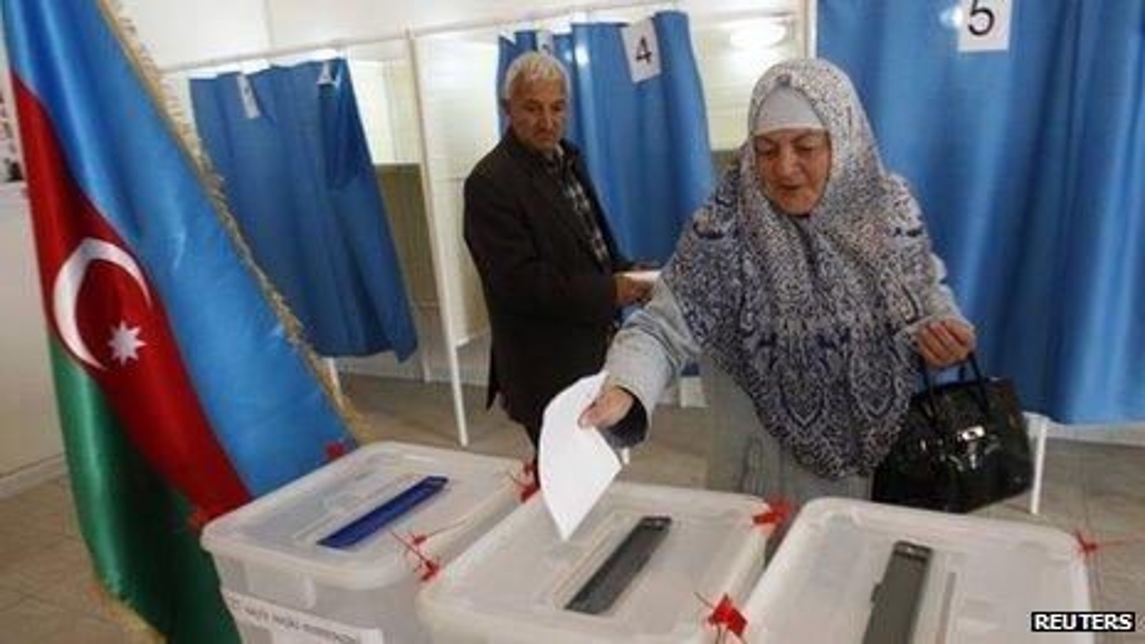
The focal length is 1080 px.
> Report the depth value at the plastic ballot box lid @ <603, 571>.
1415 mm
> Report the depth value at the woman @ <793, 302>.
1867 mm
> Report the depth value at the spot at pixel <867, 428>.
1897 mm
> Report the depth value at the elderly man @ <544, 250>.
2799 mm
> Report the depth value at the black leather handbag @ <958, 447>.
1897 mm
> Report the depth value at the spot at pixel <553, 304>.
2756 mm
